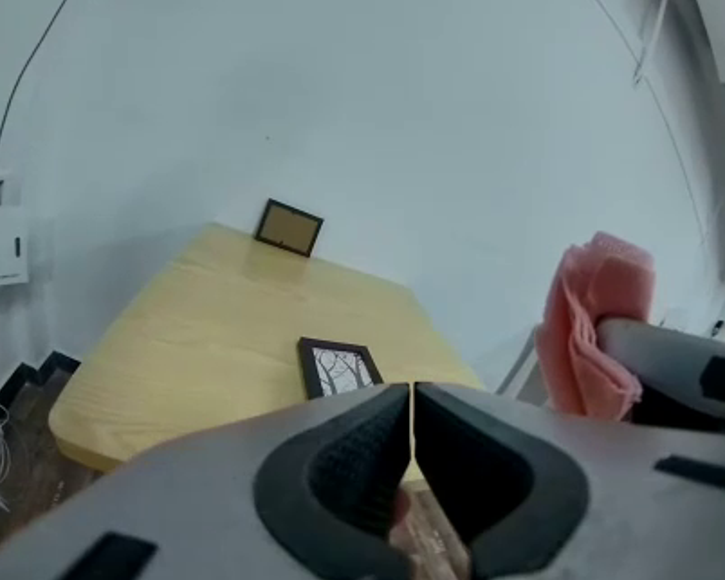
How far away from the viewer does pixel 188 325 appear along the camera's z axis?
1.115 ft

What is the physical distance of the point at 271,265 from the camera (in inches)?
23.42

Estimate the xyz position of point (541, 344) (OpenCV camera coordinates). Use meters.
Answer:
(0.094, 0.033, 0.127)

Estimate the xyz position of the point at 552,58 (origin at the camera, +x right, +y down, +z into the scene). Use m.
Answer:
(0.632, -0.781, 0.578)

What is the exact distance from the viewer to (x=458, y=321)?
97.6 cm

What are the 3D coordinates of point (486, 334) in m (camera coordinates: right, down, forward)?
(0.497, 0.193, 1.045)

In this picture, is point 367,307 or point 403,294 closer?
point 367,307

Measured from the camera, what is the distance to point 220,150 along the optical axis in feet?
1.89

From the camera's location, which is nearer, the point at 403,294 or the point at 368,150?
the point at 368,150

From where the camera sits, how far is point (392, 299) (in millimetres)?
716

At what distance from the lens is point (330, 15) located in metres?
0.47

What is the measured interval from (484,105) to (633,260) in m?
0.79

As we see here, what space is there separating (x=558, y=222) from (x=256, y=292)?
1.07 metres

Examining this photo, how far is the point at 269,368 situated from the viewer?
1.130 feet

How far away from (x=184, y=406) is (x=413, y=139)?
0.73 meters

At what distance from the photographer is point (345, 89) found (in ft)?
1.85

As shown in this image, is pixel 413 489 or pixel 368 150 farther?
pixel 368 150

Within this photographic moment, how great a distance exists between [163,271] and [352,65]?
611mm

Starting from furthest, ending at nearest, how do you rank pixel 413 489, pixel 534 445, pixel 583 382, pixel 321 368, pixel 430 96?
pixel 430 96 > pixel 321 368 > pixel 413 489 > pixel 583 382 > pixel 534 445

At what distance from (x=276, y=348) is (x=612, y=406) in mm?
371

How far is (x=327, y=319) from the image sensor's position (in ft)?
1.66

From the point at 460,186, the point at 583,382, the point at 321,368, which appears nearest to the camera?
the point at 583,382

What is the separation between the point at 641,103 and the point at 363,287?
1.58 metres
